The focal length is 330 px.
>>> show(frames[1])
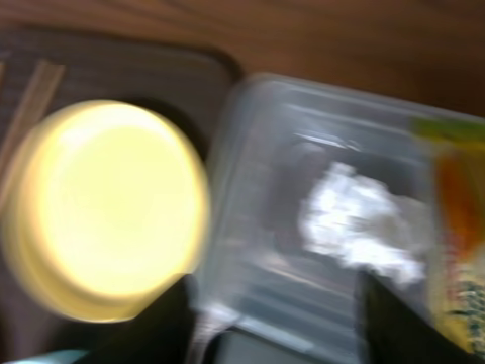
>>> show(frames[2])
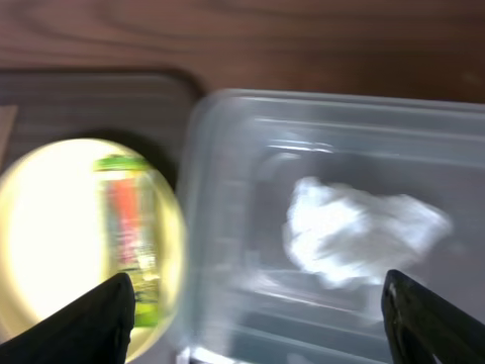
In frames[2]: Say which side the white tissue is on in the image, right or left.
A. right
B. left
A
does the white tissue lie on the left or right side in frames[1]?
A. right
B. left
A
